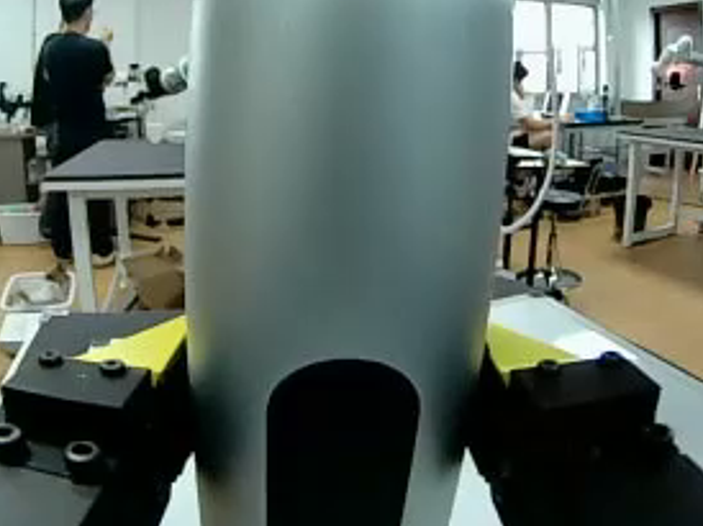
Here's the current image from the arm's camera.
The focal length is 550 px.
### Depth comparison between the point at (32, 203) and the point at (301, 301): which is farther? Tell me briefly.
The point at (32, 203) sits farther back.

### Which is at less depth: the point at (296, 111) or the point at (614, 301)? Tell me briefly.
It looks like the point at (296, 111) is nearer.

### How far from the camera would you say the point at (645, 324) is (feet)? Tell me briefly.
Roughly 7.3 ft.

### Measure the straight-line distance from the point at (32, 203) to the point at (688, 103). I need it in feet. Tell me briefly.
Just about 21.9 ft.

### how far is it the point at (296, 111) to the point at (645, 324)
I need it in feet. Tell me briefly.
~8.4 ft

